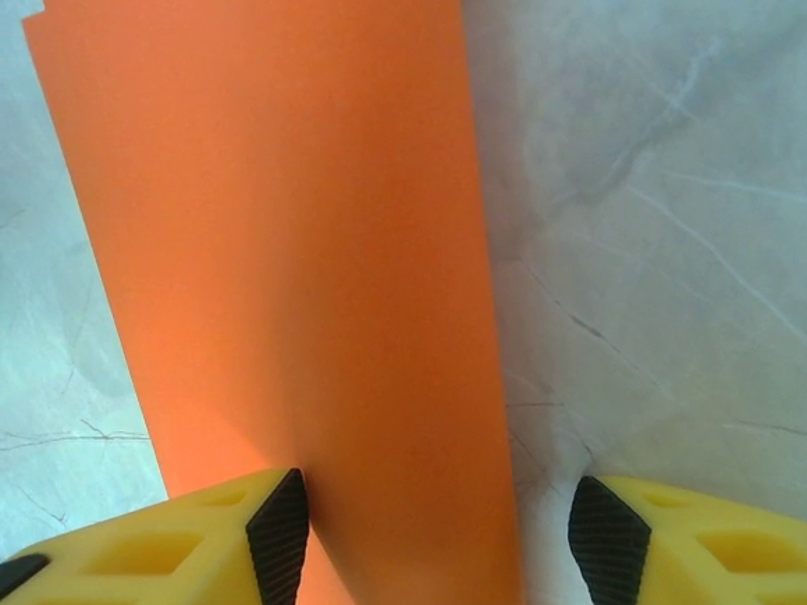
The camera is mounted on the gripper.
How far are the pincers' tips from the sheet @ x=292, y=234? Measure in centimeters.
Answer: The sheet @ x=292, y=234 is located 5.1 cm from the end effector's fingertips.
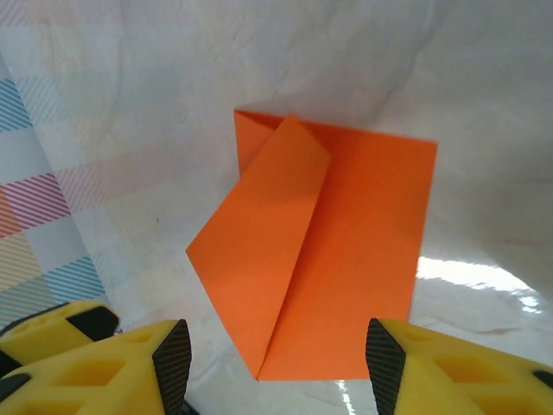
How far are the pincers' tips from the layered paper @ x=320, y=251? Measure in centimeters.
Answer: The layered paper @ x=320, y=251 is located 6.0 cm from the end effector's fingertips.
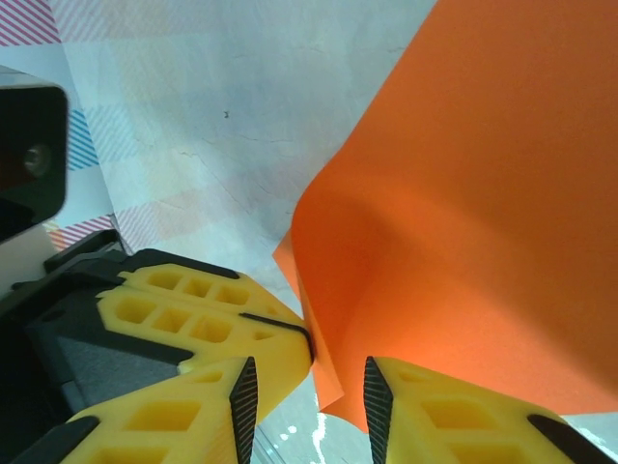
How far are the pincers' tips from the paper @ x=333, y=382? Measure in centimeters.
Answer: The paper @ x=333, y=382 is located 3.5 cm from the end effector's fingertips.
